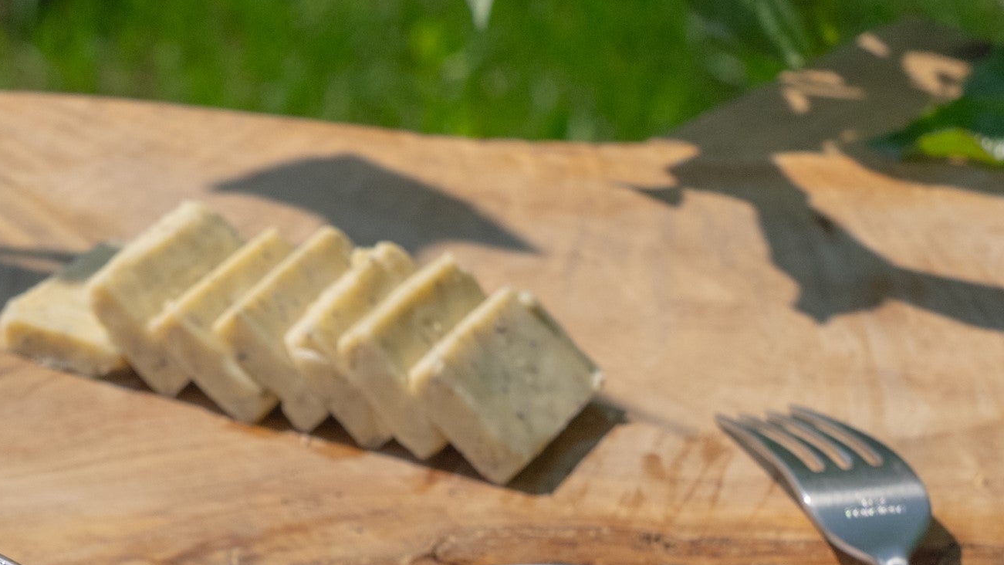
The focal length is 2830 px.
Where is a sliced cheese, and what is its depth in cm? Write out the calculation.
Location: (278, 317)
Edges: (269, 391), (320, 228)
Size in the image = √((320 − 269)² + (391 − 228)²) = 171 px
Actual size ≈ 3.6 cm
Distance from the camera = focal length × actual size / size in the image = 2830 × 3.6 / 171 = 59.6 cm
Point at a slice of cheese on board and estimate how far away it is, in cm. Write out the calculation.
Location: (336, 322)
Edges: (334, 417), (363, 251)
Size in the image = √((363 − 334)² + (417 − 251)²) = 169 px
Actual size ≈ 3.5 cm
Distance from the camera = focal length × actual size / size in the image = 2830 × 3.5 / 169 = 58.6 cm
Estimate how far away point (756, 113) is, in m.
0.741
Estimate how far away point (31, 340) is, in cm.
62.2
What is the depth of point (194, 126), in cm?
72.4
